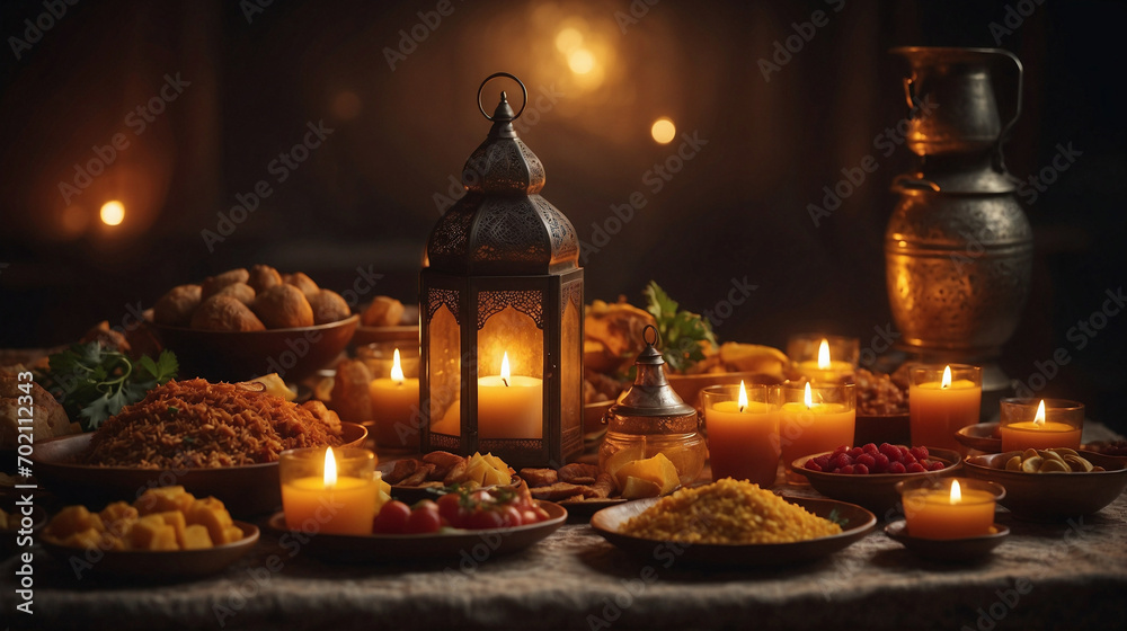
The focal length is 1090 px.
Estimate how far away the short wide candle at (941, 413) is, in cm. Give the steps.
Endpoints: (952, 363), (952, 450)
Actual size ≈ 21.7 cm
Size in pixels = 450 − 363 = 87 px
Distance from the camera = focal length × actual size ÷ size in pixels = 1090 × 21.7 ÷ 87 = 271.9 cm
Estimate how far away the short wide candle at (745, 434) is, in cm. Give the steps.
Endpoints: (741, 380), (741, 480)
Actual size ≈ 22.7 cm
Size in pixels = 480 − 380 = 100 px
Distance from the camera = focal length × actual size ÷ size in pixels = 1090 × 22.7 ÷ 100 = 247.4 cm
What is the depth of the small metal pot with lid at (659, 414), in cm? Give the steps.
Endpoints: (645, 325), (686, 483)
Actual size ≈ 37.1 cm
Size in pixels = √((686 − 645)² + (483 − 325)²) = 163 px
Distance from the camera = focal length × actual size ÷ size in pixels = 1090 × 37.1 ÷ 163 = 248.1 cm
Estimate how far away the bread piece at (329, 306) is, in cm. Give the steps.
Endpoints: (313, 318), (350, 309)
Actual size ≈ 10.9 cm
Size in pixels = √((350 − 313)² + (318 − 309)²) = 38 px
Distance from the camera = focal length × actual size ÷ size in pixels = 1090 × 10.9 ÷ 38 = 312.7 cm
